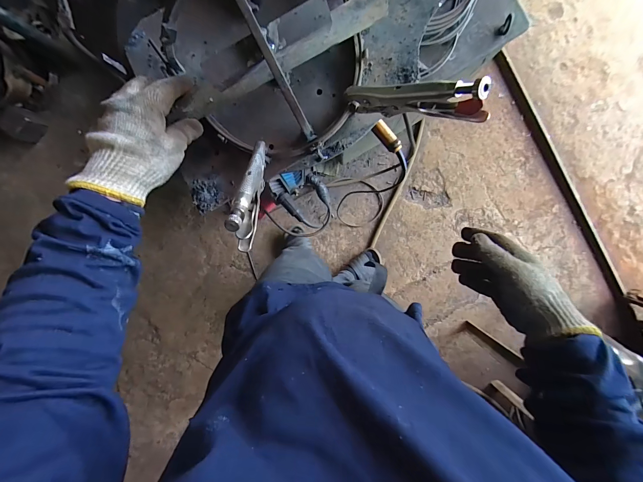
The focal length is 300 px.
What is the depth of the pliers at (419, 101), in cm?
30.7
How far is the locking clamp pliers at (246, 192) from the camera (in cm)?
30.6
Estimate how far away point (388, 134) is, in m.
0.67
